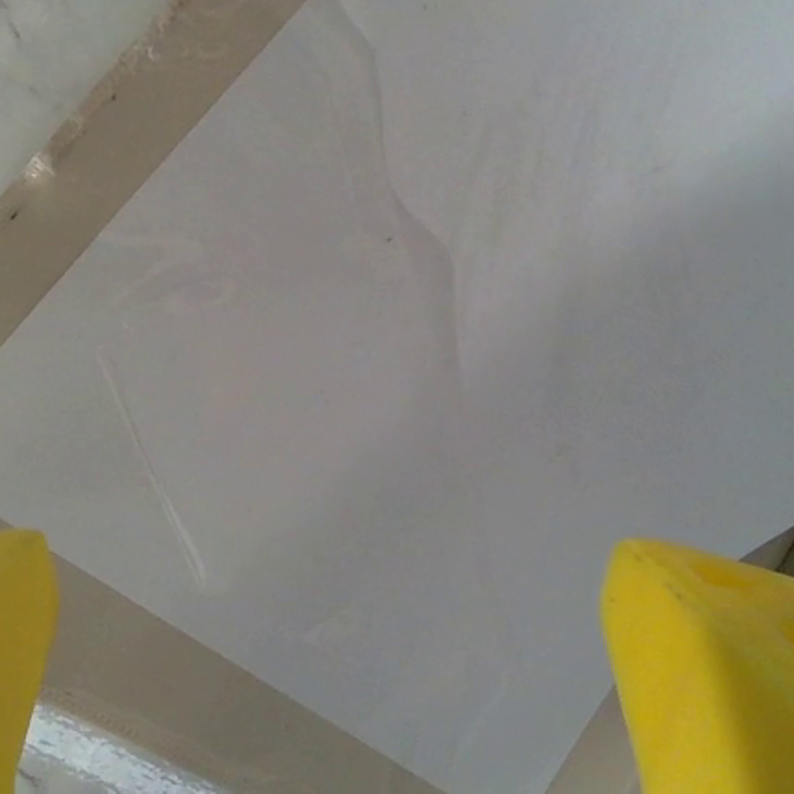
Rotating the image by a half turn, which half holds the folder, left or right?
right
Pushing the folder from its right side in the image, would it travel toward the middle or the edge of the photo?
the edge
